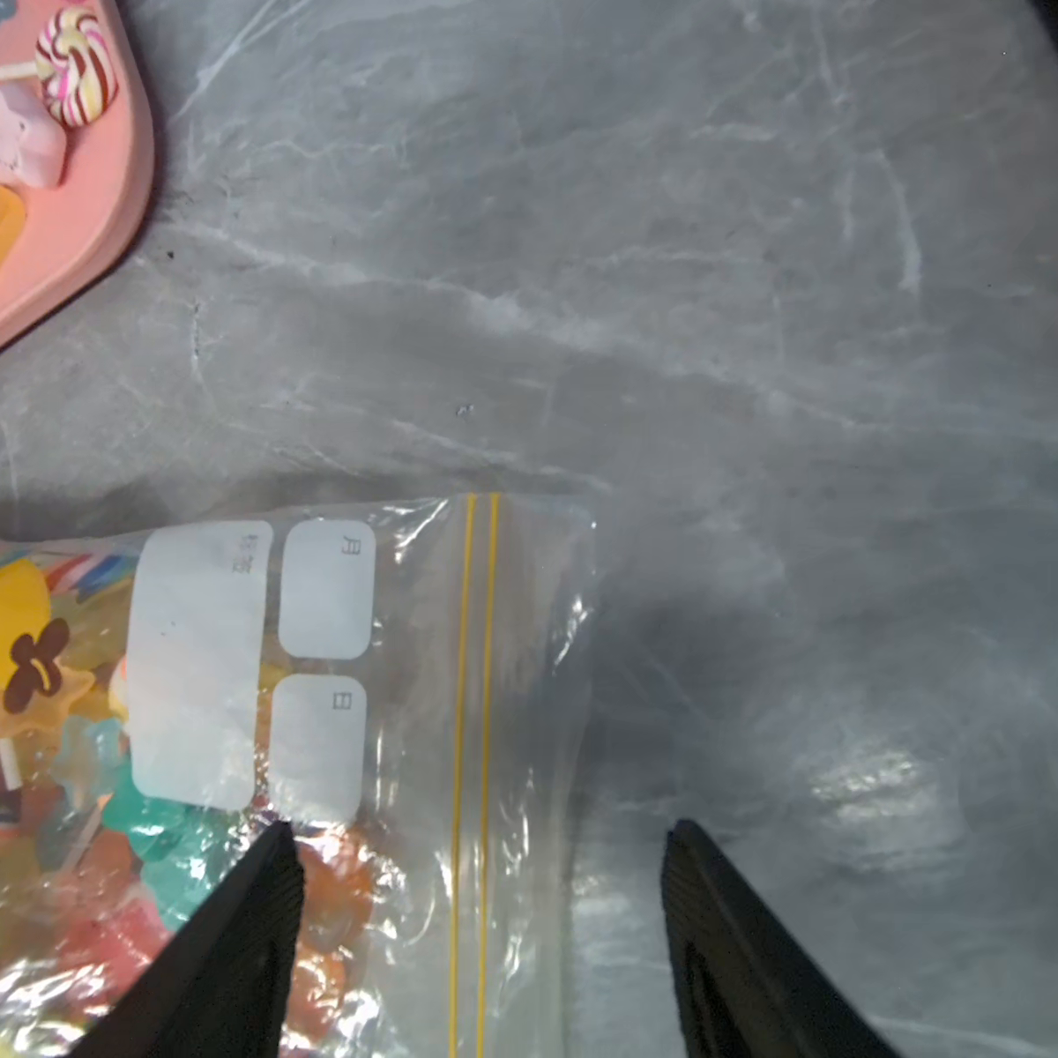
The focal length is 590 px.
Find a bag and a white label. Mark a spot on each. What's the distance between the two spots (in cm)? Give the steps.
Bag: pixel (78, 711), depth ≈ 13.3 cm
White label: pixel (331, 548), depth ≈ 13.2 cm
Gap across the image ≈ 6.6 cm
Depth gap = 13.3 - 13.2 = 0.1 cm
Distance = √(gap across the image² + depth gap²) = √(6.6² + 0.1²) = 6.6 cm
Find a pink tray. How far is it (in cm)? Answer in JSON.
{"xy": [67, 251], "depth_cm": 16.9}
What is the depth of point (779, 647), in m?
0.120
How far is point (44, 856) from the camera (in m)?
0.134
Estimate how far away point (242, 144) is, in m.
0.158
